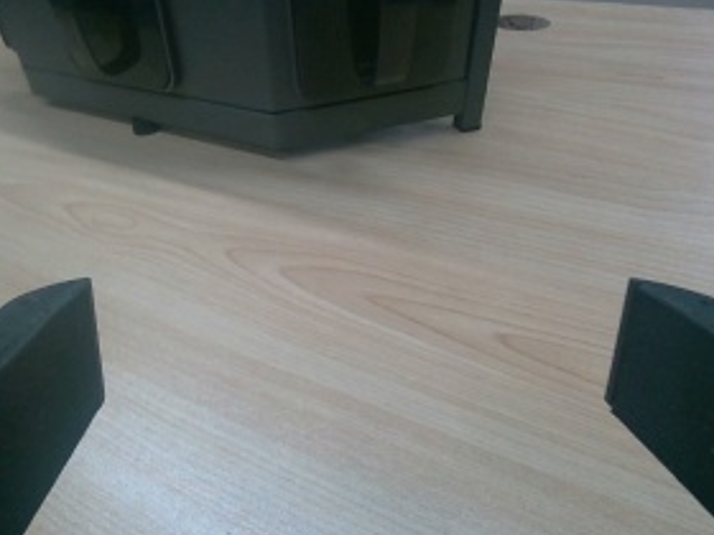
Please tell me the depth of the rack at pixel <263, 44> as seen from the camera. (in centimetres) It's 25.4 centimetres away.
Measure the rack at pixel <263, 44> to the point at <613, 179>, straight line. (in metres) About 0.179 metres, straight-line.
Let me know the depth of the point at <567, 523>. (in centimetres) About 14.5 centimetres.
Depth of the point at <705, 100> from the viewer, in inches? It's about 13.9 inches away.
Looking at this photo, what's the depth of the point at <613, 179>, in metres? 0.279 metres, roughly.
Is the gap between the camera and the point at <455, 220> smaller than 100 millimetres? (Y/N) N
